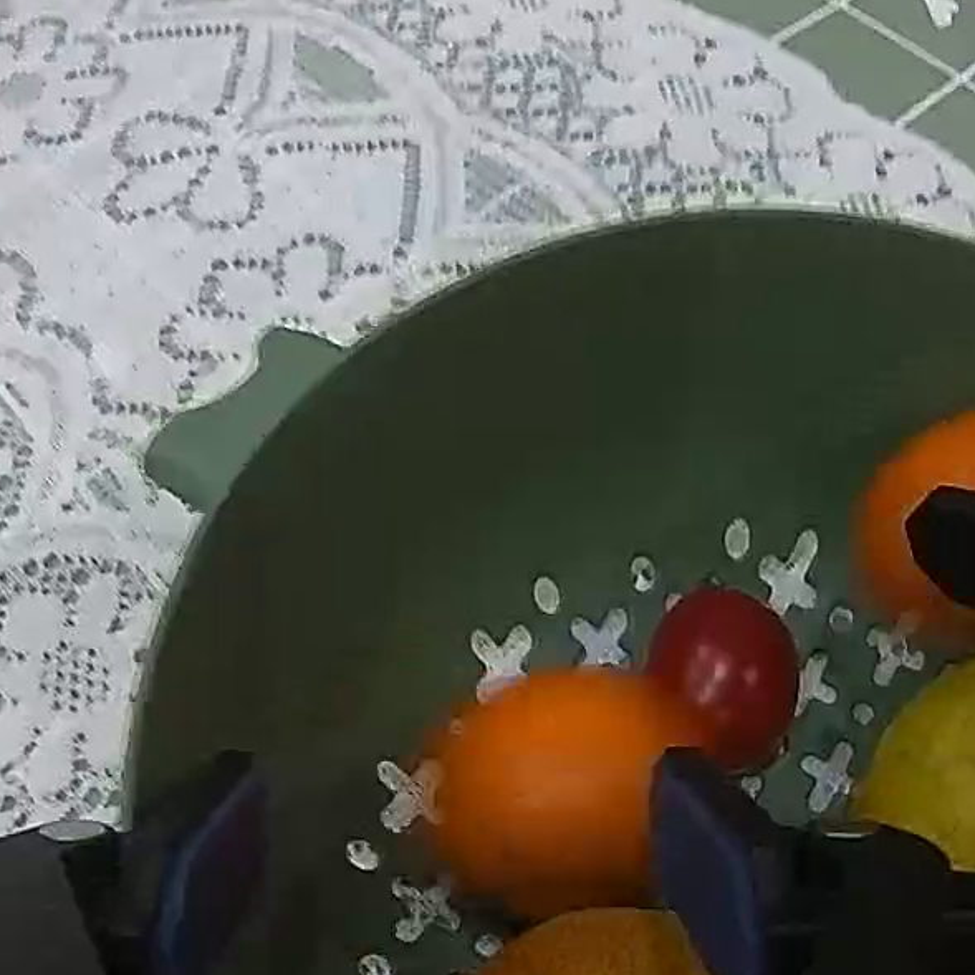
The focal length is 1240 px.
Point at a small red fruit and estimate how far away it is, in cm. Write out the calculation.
Pixel: (725, 671)
Edges: (681, 600), (783, 740)
Span in pixels = sqrt((783 - 681)**2 + (740 - 600)**2) = 173 px
Real span ~ 3.2 cm
Distance from the camera = focal length * real span / span in pixels = 1240 * 3.2 / 173 = 22.9 cm
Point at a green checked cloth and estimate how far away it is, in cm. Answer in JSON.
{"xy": [949, 25], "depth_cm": 36.7}
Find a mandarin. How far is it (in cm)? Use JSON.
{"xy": [560, 787], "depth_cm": 19.0}
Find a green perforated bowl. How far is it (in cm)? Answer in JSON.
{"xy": [585, 356], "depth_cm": 21.1}
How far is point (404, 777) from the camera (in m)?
0.226
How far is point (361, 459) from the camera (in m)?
0.193
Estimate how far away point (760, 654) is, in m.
0.217
